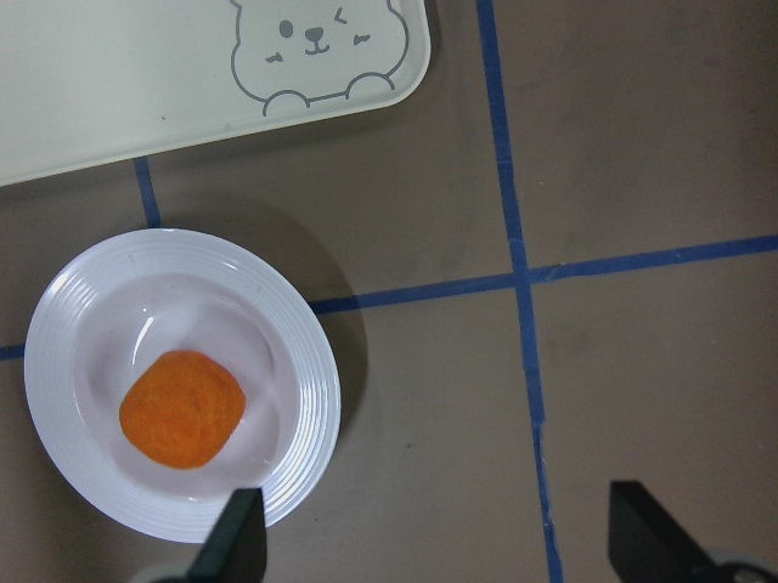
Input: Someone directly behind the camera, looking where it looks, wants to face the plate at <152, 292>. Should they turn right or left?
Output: left
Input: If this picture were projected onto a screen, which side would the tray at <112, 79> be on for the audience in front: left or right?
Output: left
